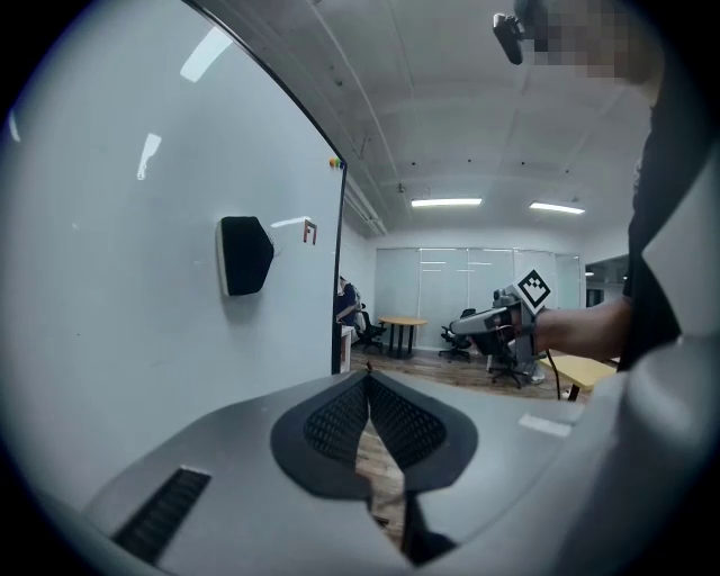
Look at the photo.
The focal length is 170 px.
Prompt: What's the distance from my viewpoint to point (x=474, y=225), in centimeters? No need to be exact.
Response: Close to 351 centimeters.

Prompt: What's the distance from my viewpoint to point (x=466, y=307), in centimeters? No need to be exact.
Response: Close to 342 centimeters.

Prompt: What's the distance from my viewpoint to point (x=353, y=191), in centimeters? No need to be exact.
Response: Close to 240 centimeters.

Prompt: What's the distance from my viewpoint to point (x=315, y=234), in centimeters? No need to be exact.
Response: Close to 43 centimeters.

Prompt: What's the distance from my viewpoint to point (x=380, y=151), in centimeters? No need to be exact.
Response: Close to 248 centimeters.

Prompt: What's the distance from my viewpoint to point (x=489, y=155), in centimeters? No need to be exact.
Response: Close to 212 centimeters.

